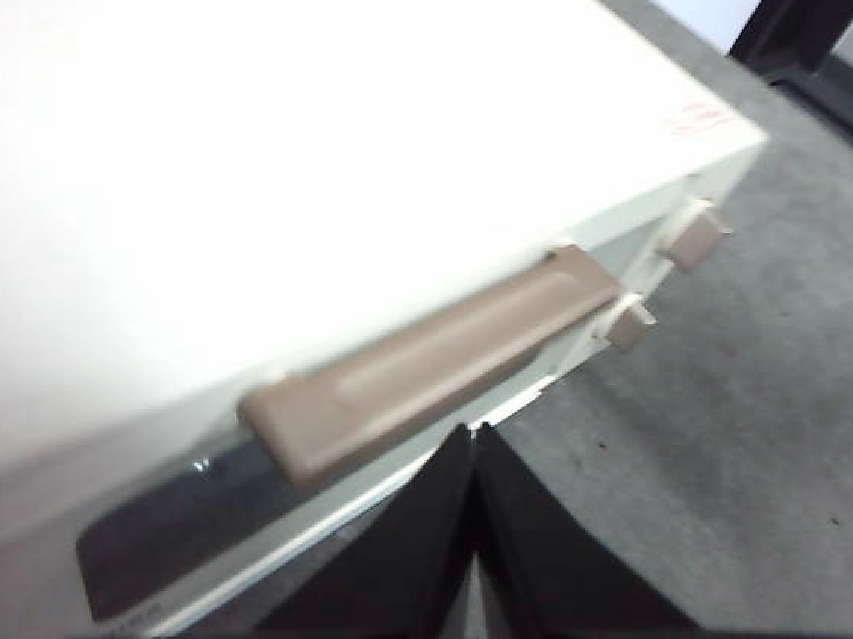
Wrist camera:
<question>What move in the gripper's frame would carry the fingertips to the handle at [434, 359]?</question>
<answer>left 1.3 cm, down 2.2 cm, forward 7.4 cm</answer>
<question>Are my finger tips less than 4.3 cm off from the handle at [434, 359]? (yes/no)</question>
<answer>no</answer>
